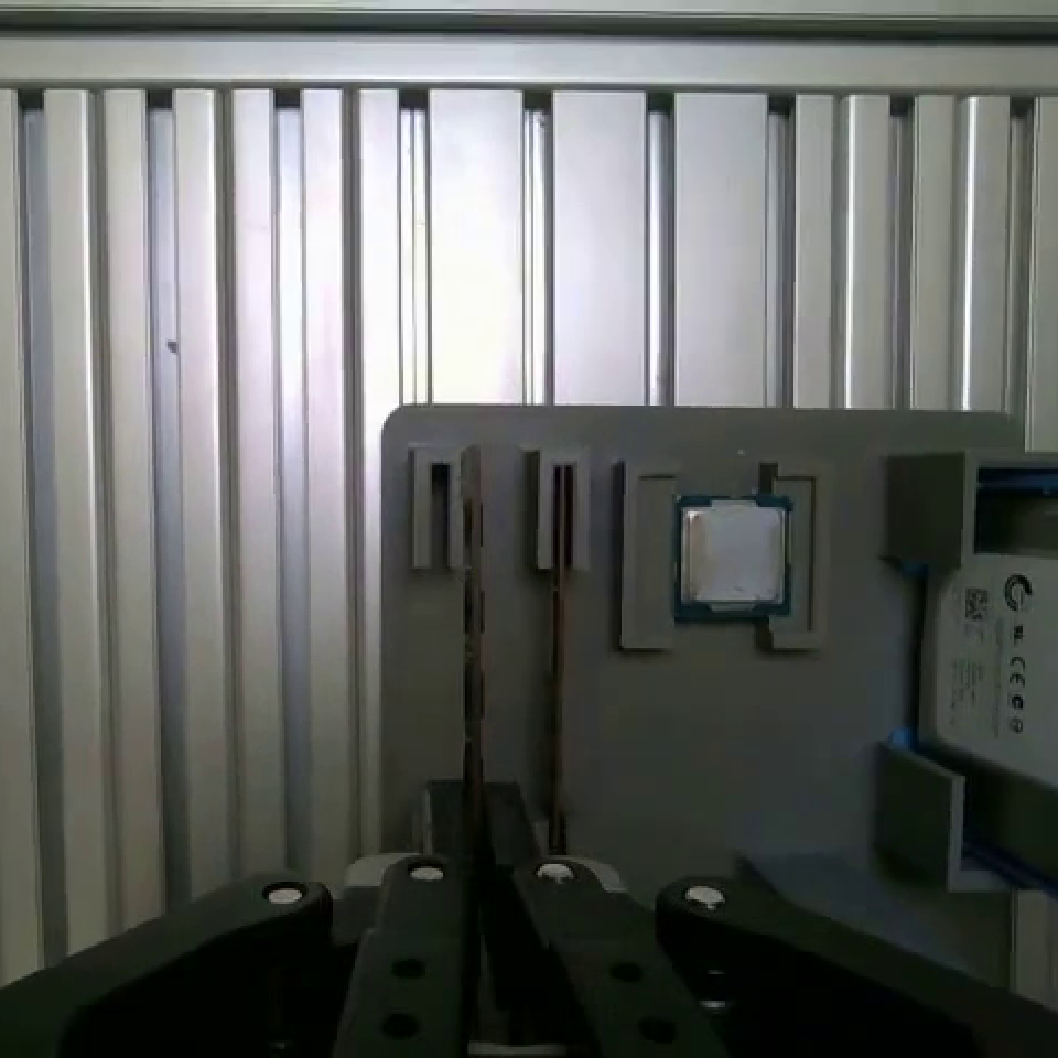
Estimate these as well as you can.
Prompt: Tell me how wide the square silver processor is.
[A] 2.2 centimeters
[B] 3.2 centimeters
Response: B

